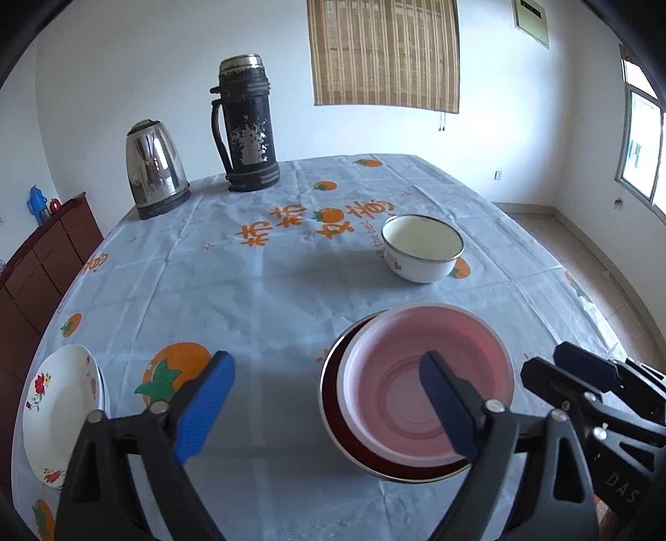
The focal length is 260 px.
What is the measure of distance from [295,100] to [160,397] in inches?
72.99

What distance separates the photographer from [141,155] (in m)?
0.425

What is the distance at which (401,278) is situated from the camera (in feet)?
1.006

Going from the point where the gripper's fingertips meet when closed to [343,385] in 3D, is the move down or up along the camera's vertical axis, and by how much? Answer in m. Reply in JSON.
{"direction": "down", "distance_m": 0.027}

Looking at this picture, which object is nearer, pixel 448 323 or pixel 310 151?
pixel 448 323

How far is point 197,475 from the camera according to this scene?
0.475 feet

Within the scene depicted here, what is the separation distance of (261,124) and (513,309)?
578mm

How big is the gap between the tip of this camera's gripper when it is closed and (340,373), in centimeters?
3.4

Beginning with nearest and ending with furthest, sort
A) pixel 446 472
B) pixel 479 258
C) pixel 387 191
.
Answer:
pixel 446 472 → pixel 479 258 → pixel 387 191

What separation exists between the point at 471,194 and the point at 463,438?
611 millimetres

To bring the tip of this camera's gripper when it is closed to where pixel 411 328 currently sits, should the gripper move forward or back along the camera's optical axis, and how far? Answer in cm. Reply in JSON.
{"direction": "forward", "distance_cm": 5.5}

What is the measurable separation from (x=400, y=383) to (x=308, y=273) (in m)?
0.183

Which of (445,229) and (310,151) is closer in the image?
(445,229)

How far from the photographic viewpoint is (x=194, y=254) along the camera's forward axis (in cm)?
37.3

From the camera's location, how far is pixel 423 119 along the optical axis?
1.588m

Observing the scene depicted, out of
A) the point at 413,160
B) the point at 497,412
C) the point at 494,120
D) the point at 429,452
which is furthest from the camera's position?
the point at 494,120

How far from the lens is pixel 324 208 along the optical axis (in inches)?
17.93

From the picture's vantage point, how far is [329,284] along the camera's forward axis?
306 mm

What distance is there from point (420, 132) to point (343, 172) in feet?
5.123

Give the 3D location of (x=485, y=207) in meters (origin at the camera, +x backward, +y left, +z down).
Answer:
(-0.462, -0.351, -0.169)

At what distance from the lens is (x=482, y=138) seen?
66.54 inches

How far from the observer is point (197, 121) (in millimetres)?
1373

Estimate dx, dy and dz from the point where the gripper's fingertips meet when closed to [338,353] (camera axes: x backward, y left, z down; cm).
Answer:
(-3.9, -0.9, 1.2)

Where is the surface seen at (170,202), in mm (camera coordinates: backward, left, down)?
(-526, 387, -205)

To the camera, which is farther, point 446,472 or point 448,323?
point 448,323

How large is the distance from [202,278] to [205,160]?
1720 mm

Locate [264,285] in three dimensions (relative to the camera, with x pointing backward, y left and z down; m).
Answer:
(-0.309, 0.076, 0.001)
